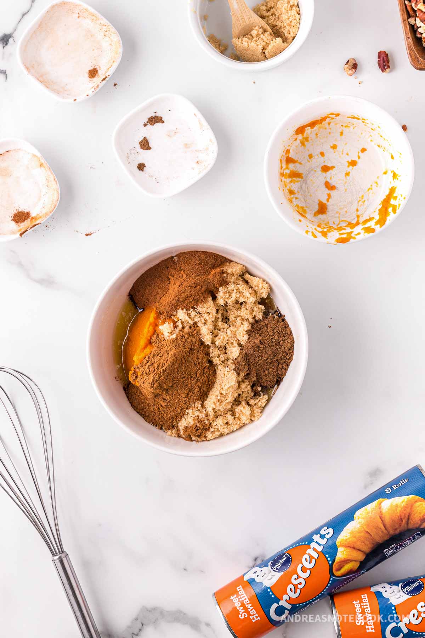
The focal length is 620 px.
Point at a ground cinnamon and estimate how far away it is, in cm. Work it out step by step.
Location: (179, 281)
Endpoints: (132, 299), (227, 261)
Size in pixels = sqrt((227 - 132)**2 + (299 - 261)**2) = 102 px
True size ~ 7.9 cm
Depth = focal length * true size / size in pixels = 620 * 7.9 / 102 = 48.0 cm
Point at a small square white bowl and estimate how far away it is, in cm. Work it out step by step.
Location: (167, 145)
Endpoints: (113, 148), (216, 144)
Size in pixels = sqrt((216 - 113)**2 + (148 - 144)**2) = 103 px
True size ~ 8.7 cm
Depth = focal length * true size / size in pixels = 620 * 8.7 / 103 = 52.4 cm
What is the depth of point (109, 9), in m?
0.526
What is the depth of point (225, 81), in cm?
52.1
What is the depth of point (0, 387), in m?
0.543
